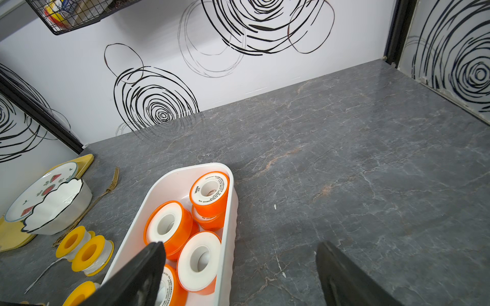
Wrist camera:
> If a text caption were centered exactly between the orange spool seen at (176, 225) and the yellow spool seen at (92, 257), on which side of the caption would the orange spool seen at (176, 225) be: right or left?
right
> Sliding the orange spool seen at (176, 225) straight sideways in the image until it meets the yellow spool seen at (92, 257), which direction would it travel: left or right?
left
